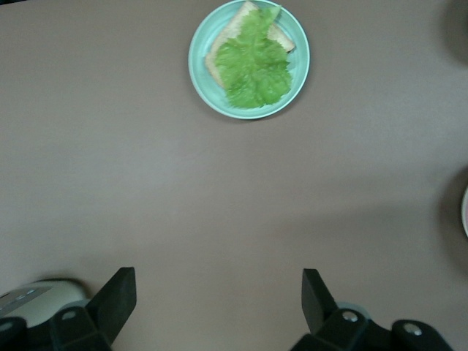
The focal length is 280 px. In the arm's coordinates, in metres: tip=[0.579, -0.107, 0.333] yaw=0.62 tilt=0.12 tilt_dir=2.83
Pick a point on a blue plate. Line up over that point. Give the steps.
Blue plate: pixel (210, 91)
Spot straight below the gripper: (244, 214)
Offset right in the image ≈ -0.054 m
Offset up in the image ≈ 0.215 m
Image right, in the arm's axes = (cos(yaw), sin(yaw)) = (cos(0.62), sin(0.62)) = (0.814, 0.581)
Image up, in the arm's axes = (-sin(yaw), cos(yaw)) = (-0.581, 0.814)
Move = offset right × image right + offset up × image up = -0.054 × (0.814, 0.581) + 0.215 × (-0.581, 0.814) = (-0.169, 0.144) m
Target = tip + move = (0.579, -0.107) + (-0.169, 0.144) = (0.410, 0.037) m
Distance to move = √((-0.169)² + 0.144²) = 0.222 m
Already lined up (within 0.02 m)? 0.222 ≥ 0.02, so no
